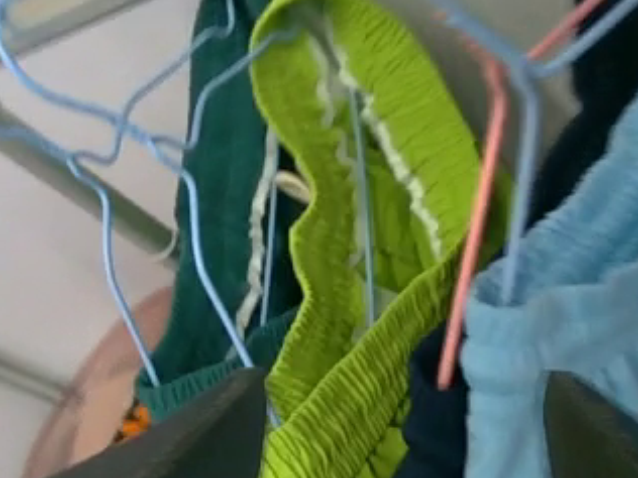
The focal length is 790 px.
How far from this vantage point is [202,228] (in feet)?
1.45

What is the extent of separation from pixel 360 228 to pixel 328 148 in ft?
0.16

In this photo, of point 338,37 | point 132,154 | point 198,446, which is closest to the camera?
point 198,446

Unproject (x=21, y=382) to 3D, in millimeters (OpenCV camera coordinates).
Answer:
(-363, 177, 1001)

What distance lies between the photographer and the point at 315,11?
44.3cm

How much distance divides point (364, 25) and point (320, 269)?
0.14m

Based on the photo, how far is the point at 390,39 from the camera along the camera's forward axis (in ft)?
1.44

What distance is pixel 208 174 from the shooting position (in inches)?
17.79

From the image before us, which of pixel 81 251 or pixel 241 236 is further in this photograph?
pixel 81 251

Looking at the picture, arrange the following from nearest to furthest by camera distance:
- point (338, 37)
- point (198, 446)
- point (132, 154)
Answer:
1. point (198, 446)
2. point (338, 37)
3. point (132, 154)

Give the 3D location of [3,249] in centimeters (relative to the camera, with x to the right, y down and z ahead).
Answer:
(-31.8, 1.2, 83.8)

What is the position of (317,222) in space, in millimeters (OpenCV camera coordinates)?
(0, -8, 430)

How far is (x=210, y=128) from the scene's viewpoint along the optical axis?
45.8 cm

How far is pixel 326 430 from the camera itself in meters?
0.36

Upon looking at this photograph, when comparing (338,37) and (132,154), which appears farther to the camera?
(132,154)

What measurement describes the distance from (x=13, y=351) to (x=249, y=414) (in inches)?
36.94

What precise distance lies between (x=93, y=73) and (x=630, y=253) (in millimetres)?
484

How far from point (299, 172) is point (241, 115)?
4.6 cm

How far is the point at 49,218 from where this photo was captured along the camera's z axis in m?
0.79

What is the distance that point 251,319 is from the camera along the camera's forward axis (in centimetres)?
44.6

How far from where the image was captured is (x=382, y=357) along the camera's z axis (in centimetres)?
38.6

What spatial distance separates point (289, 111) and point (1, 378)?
0.69 metres
